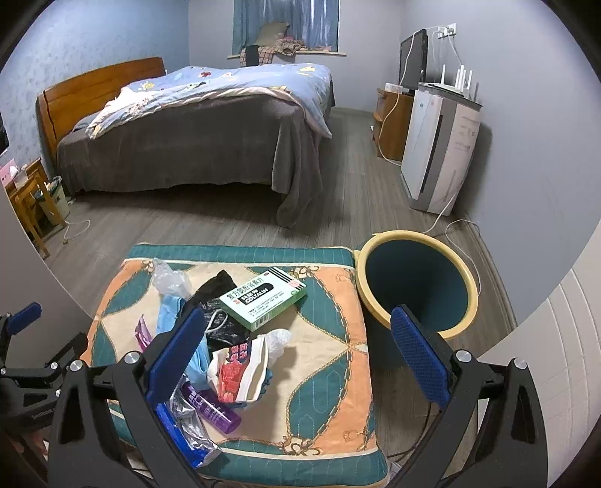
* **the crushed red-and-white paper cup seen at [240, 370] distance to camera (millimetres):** 238
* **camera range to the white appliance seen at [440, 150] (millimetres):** 807
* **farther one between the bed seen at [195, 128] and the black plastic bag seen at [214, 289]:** bed
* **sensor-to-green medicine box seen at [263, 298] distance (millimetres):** 334
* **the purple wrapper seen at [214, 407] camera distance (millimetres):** 226
